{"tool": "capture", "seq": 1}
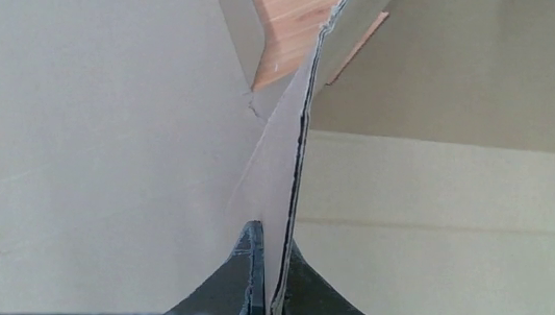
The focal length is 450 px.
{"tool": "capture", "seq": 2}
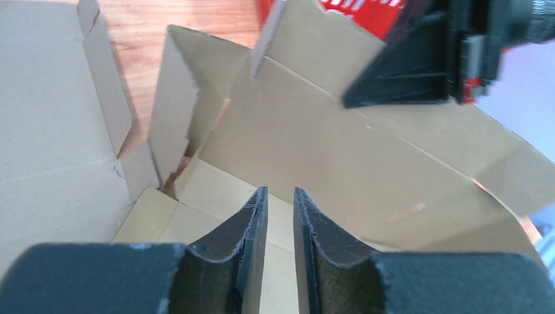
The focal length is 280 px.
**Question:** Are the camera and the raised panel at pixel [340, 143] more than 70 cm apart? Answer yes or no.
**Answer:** no

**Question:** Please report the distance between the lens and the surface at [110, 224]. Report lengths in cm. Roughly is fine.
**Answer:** 30 cm

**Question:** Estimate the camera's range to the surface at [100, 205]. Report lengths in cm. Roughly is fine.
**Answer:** 31 cm

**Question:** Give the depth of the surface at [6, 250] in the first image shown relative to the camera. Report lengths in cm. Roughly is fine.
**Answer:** 38 cm

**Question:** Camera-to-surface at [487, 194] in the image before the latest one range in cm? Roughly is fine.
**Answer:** 34 cm

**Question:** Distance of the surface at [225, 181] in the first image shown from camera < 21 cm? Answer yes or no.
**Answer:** no

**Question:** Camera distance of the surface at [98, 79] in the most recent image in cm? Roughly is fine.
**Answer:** 35 cm

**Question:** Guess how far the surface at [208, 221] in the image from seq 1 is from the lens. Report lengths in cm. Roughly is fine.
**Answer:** 37 cm

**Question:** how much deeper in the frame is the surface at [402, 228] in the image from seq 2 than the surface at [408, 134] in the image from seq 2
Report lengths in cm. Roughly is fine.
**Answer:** 11 cm

